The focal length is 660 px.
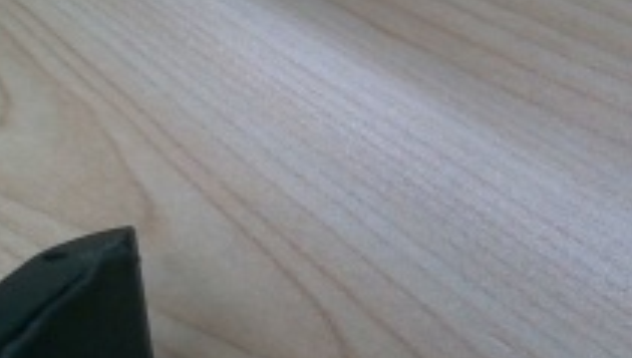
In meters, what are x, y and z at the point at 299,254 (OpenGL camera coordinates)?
(-0.002, -0.013, -0.110)

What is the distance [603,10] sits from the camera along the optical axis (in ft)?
0.415

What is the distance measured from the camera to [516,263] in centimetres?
10.4

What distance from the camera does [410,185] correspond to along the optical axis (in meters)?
0.113

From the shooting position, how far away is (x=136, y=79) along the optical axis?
0.130 meters

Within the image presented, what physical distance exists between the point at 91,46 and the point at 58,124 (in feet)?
0.060

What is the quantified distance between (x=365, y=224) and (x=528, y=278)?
28 mm

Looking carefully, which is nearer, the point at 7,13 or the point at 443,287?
the point at 443,287

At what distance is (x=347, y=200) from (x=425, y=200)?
0.013 meters

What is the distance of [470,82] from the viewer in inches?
4.79

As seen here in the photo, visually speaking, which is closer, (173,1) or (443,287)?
(443,287)

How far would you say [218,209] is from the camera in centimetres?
11.5

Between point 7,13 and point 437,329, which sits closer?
point 437,329

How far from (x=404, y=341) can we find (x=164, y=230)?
0.147 ft

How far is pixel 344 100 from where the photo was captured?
0.123m

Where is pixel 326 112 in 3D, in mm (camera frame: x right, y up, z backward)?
(2, 12, -122)

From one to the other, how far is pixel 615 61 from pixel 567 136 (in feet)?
0.067

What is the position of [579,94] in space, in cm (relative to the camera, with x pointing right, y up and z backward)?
(4.9, 1.6, -11.8)

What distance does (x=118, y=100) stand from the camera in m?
0.128

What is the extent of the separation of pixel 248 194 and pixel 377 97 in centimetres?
3.0

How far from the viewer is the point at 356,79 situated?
4.91 inches
